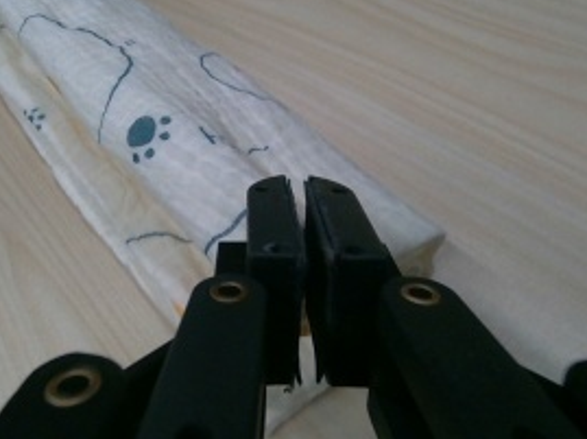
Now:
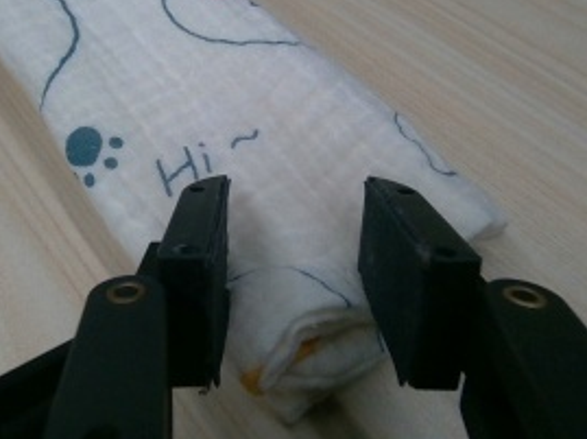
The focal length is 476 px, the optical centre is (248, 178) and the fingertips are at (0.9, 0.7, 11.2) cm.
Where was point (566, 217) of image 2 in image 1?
[489, 251]
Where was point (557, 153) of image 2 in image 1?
[483, 196]
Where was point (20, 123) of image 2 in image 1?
[61, 223]
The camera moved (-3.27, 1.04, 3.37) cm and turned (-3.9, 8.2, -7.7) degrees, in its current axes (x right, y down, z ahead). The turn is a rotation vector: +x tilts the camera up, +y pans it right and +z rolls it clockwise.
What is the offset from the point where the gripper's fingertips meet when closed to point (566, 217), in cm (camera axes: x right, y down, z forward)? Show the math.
Match in image 1: (489, 251)
Lens distortion: small
Without the rotation = (489, 251) rotated by (3.9, -8.2, 7.7) degrees = (398, 240)
Shift in x = 398 - 566 = -168 px
Pixels from centre = 398 - 248 = 150 px
Depth = (focal length · move right - pixels from centre · move ahead) / shift = (476 · (-3.27) - 150 · 3.37) / (-168) = (-1556.52 - 505.5) / (-168) = -2062.02 / (-168) = 12.3 cm
Right of the camera = (x - centre x) · depth / focal length = (566 - 248) · 12.3 / 476 = 8.2 cm
Down from the camera = (y - centre y) · depth / focal length = (217 - 178) · 12.3 / 476 = 1.0 cm
Offset = (right, down, depth) - fingertips = (8.2, 1.0, 12.3) - (0.9, 0.7, 11.2) = (7.3, 0.3, 1.1) cm
Between the fingers? no
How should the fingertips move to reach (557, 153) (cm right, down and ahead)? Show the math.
Match in image 1: (483, 196)
Lens distortion: small
Without the rotation = (483, 196) rotated by (3.9, -8.2, 7.7) degrees = (401, 189)
Shift in x = 401 - 557 = -156 px
Pixels from centre = 401 - 248 = 153 px
Depth = (focal length · move right - pixels from centre · move ahead) / shift = (476 · (-3.27) - 153 · 3.37) / (-156) = (-1556.52 - 515.61) / (-156) = -2072.13 / (-156) = 13.3 cm
Right of the camera = (x - centre x) · depth / focal length = (557 - 248) · 13.3 / 476 = 8.6 cm
Down from the camera = (y - centre y) · depth / focal length = (153 - 178) · 13.3 / 476 = -0.7 cm
Offset = (right, down, depth) - fingertips = (8.6, -0.7, 13.3) - (0.9, 0.7, 11.2) = (7.7, -1.4, 2.1) cm
Between the fingers? no
